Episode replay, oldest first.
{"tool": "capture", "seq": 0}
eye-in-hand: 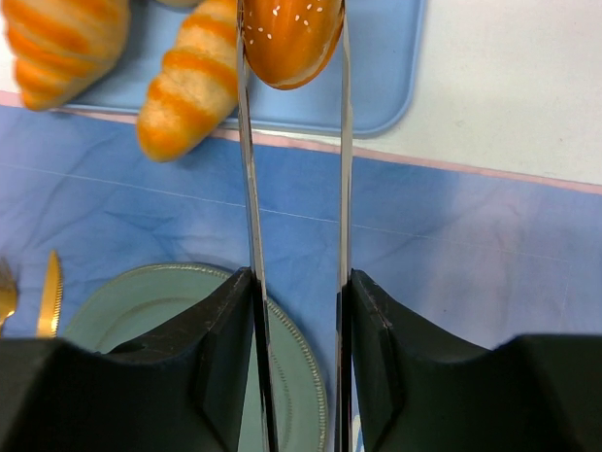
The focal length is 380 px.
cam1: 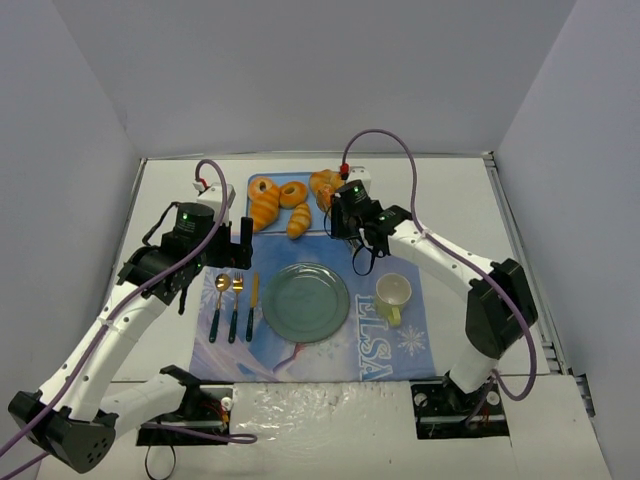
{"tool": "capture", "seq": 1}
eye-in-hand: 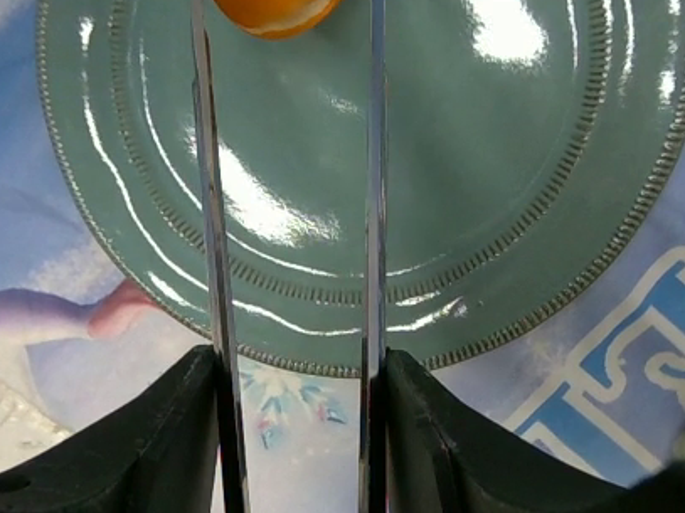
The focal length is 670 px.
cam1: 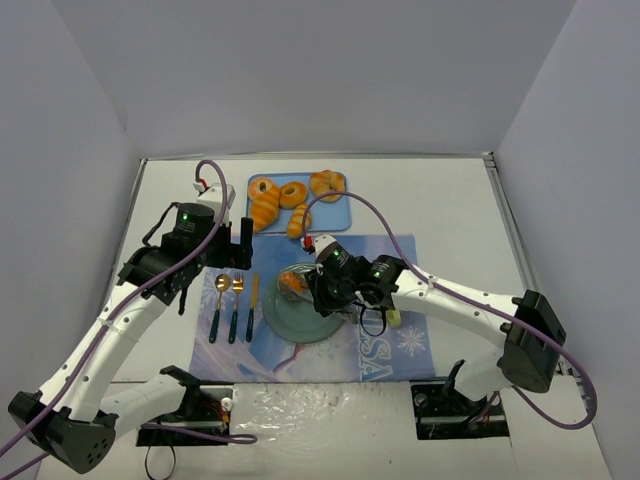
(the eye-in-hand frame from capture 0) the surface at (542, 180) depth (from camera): 25.7 centimeters
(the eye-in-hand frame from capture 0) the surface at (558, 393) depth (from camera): 3.0 centimeters
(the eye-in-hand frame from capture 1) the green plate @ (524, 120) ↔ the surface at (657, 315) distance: 8.5 centimeters
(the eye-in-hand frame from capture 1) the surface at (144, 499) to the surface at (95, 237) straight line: 18.3 centimeters
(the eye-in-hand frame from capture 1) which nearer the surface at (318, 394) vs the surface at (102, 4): The surface at (102, 4)
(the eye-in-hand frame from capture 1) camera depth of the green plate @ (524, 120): 22.5 centimeters
